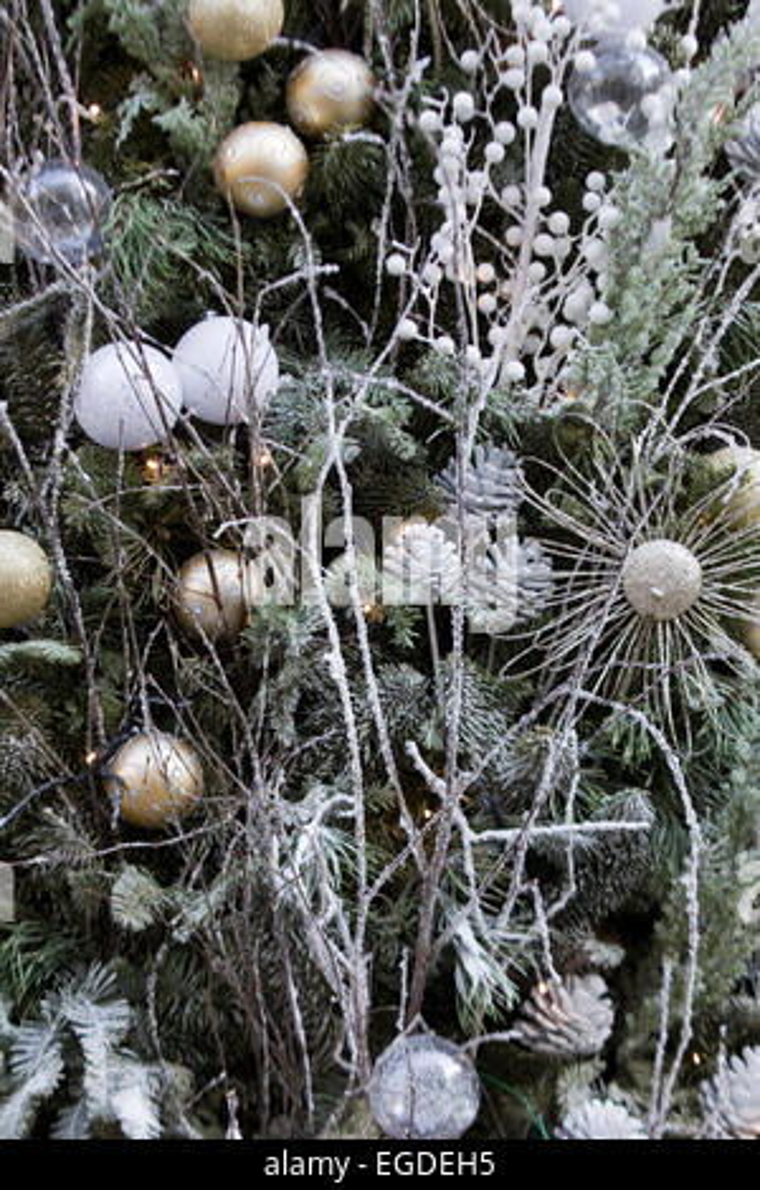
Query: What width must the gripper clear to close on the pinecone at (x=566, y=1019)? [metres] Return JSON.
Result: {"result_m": 0.07}
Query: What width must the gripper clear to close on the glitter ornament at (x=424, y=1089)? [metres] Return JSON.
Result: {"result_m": 0.07}
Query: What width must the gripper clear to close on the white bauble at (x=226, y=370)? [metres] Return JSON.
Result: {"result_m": 0.08}
